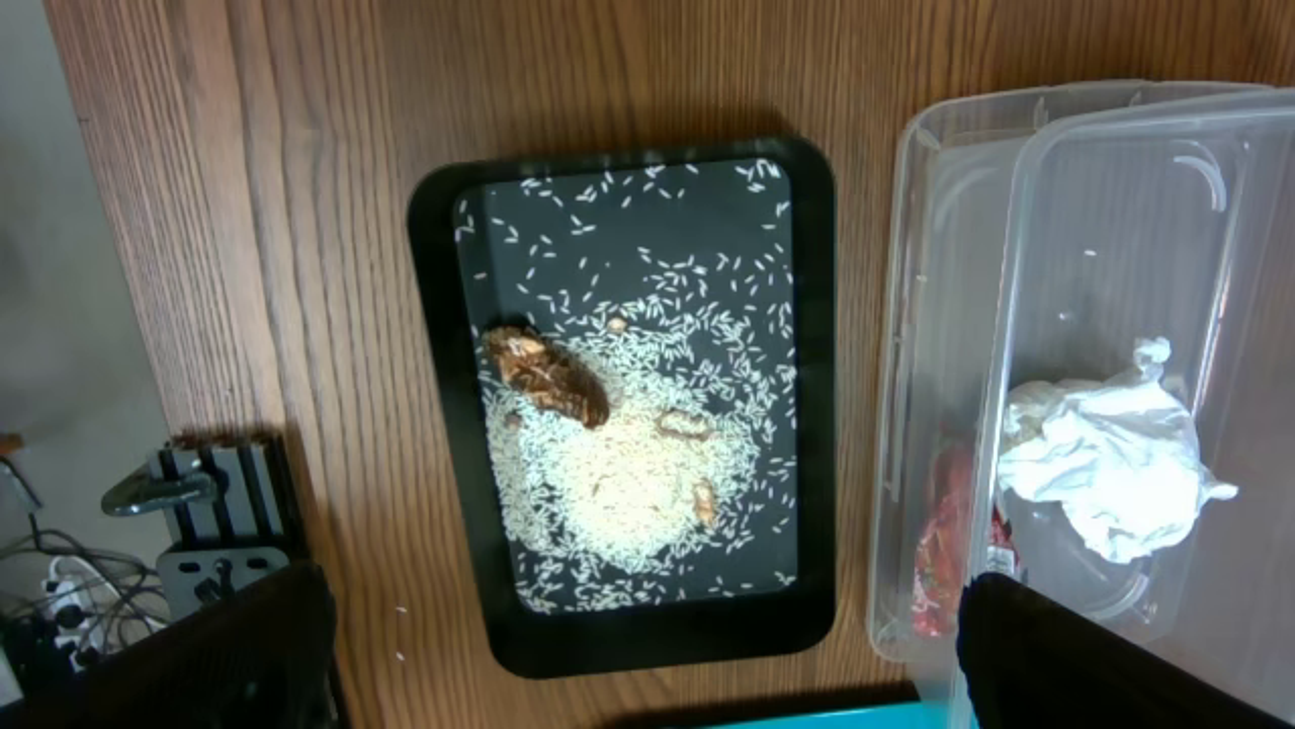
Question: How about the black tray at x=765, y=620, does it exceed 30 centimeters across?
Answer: No

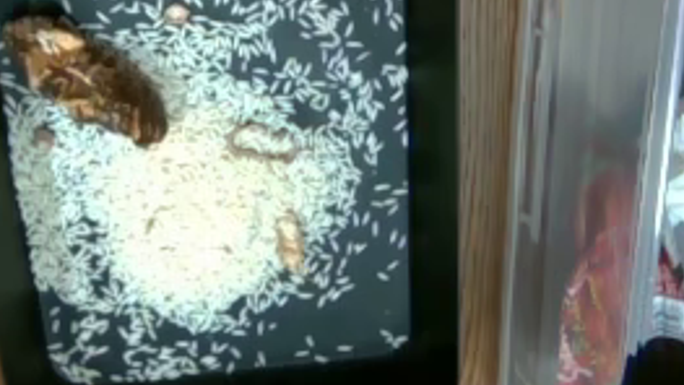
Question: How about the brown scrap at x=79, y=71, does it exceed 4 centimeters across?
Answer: No

